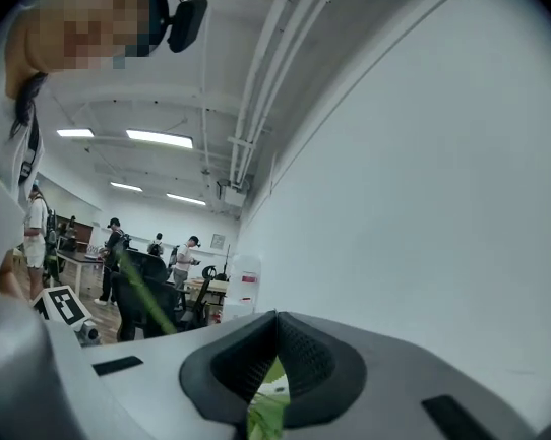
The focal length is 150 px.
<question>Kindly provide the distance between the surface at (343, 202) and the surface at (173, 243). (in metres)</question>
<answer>approx 5.713 m</answer>
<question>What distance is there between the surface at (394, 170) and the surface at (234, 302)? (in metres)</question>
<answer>Around 1.629 m.</answer>
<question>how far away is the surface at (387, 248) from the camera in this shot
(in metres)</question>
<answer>0.368 m or so.</answer>
